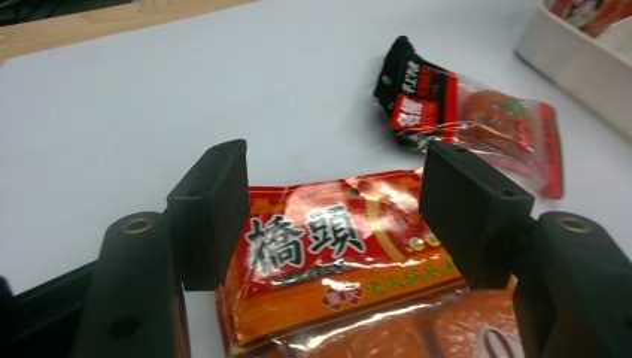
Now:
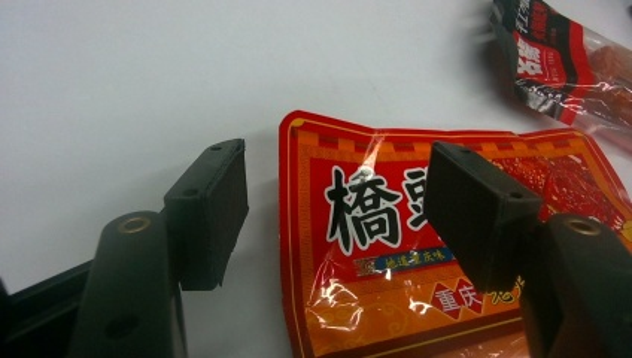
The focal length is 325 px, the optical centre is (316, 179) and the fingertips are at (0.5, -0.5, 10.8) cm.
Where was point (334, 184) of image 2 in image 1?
[253, 230]
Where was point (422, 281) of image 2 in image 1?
[317, 287]
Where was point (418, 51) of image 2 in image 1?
[327, 122]
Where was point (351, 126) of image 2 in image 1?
[265, 188]
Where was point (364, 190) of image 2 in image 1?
[277, 230]
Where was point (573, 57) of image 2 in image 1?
[446, 106]
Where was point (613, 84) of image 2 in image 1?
[474, 122]
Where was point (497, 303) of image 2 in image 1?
[370, 296]
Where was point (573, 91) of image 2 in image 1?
[443, 133]
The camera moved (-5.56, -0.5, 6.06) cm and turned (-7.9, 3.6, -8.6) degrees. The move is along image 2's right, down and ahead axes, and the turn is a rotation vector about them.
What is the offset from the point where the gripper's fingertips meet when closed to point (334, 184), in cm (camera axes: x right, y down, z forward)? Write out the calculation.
Same point in image 1: (253, 230)
Lens distortion: small
With the camera's turn undone = (253, 230) rotated by (7.9, -3.6, 8.6) degrees = (229, 174)
Disparity in x = 229 − 334 = -105 px
Pixels from centre = 229 − 316 = -87 px
Depth = (focal length × move right − pixels from centre × move ahead) ÷ disparity = (325 × (-5.56) − (-87) × 6.06) ÷ (-105) = (-1807 − (-527.22)) ÷ (-105) = -1279.78 ÷ (-105) = 12.2 cm
Right of the camera = (x − centre x) × depth ÷ focal length = (334 − 316) × 12.2 ÷ 325 = 0.7 cm
Down from the camera = (y − centre y) × depth ÷ focal length = (184 − 179) × 12.2 ÷ 325 = 0.2 cm
From the fingertips = (right, down, depth) − fingertips = (0.7, 0.2, 12.2) − (0.5, -0.5, 10.8) = (0.2, 0.7, 1.4) cm
Would closing now pinch that exact spot? maybe
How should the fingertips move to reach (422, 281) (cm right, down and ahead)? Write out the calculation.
Same point in image 1: (317, 287)
Lens distortion: small
With the camera's turn undone = (317, 287) rotated by (7.9, -3.6, 8.6) degrees = (285, 237)
Disparity in x = 285 − 422 = -137 px
Pixels from centre = 285 − 316 = -31 px
Depth = (focal length × move right − pixels from centre × move ahead) ÷ disparity = (325 × (-5.56) − (-31) × 6.06) ÷ (-137) = (-1807 − (-187.86)) ÷ (-137) = -1619.14 ÷ (-137) = 11.8 cm
Right of the camera = (x − centre x) × depth ÷ focal length = (422 − 316) × 11.8 ÷ 325 = 3.8 cm
Down from the camera = (y − centre y) × depth ÷ focal length = (281 − 179) × 11.8 ÷ 325 = 3.7 cm
From the fingertips = (right, down, depth) − fingertips = (3.8, 3.7, 11.8) − (0.5, -0.5, 10.8) = (3.3, 4.2, 1.0) cm
Would closing now pinch that exact spot? no
